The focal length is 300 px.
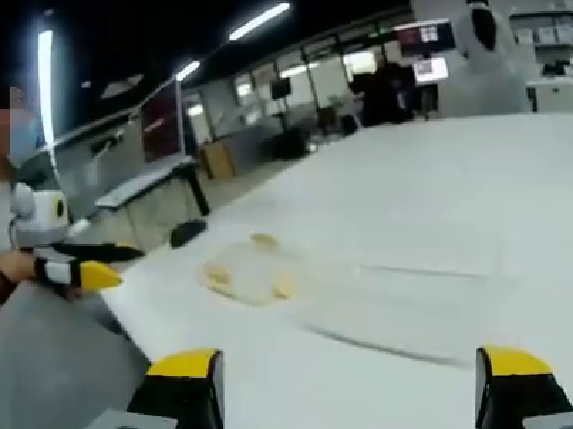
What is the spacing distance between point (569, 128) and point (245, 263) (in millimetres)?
880

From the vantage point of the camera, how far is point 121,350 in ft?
1.09

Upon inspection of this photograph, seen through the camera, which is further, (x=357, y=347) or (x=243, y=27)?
(x=243, y=27)

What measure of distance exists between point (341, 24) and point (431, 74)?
255.9 centimetres

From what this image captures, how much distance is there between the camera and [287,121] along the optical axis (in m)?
4.93

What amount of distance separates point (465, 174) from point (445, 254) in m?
0.27

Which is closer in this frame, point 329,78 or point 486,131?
point 486,131

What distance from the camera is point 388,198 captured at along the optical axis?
499 millimetres

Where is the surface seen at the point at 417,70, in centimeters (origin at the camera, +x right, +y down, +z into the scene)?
(135.8, -158.8, 277.9)

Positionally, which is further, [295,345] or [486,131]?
[486,131]

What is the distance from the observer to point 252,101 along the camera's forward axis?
5.12m

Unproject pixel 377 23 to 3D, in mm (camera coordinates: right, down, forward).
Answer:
(1415, -3321, 4272)

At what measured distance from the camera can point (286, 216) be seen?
0.58 metres

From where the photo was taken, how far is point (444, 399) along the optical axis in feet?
0.51

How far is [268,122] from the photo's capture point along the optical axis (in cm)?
493.2

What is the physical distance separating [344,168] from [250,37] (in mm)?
5155

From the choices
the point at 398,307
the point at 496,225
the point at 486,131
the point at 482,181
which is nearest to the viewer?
the point at 398,307

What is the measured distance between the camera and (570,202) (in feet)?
0.89

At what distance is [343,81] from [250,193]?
458.7 centimetres

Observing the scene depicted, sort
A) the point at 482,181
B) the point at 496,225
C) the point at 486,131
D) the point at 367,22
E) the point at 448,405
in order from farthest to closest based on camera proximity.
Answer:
the point at 367,22, the point at 486,131, the point at 482,181, the point at 496,225, the point at 448,405

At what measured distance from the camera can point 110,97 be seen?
14.712ft

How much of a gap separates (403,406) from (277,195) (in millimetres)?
611

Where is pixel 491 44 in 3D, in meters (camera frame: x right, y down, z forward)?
(1.537, -1.368, 1.683)
